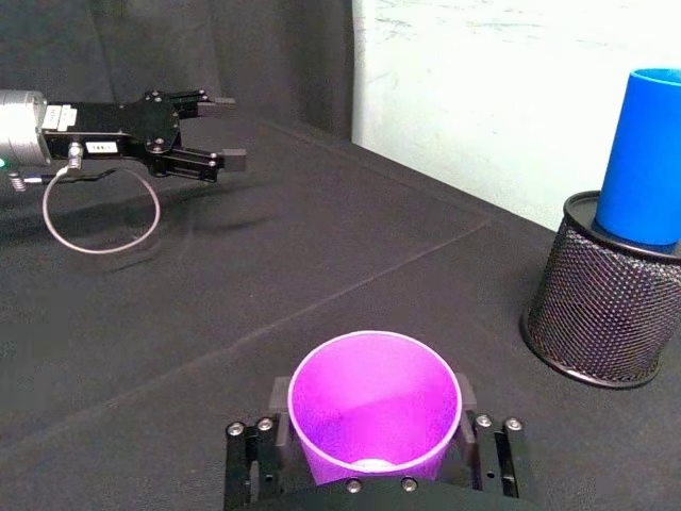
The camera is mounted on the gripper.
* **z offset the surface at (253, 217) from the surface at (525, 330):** 14.3cm
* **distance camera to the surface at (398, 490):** 10.2cm
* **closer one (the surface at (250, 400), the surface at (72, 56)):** the surface at (250, 400)
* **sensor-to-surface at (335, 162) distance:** 57.8cm
